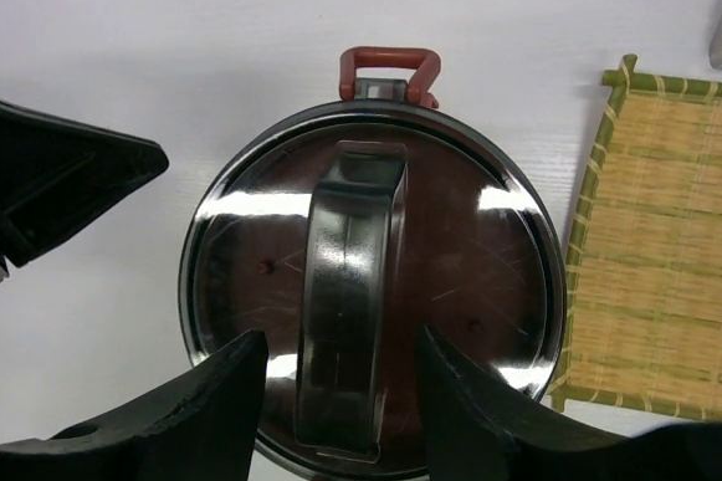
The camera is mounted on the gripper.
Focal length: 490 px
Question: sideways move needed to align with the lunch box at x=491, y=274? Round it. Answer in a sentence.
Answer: Centering the tool tip on the lunch box at x=491, y=274 calls for a sideways translation of 0.05 m right.

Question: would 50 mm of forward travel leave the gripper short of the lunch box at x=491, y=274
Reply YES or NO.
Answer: NO

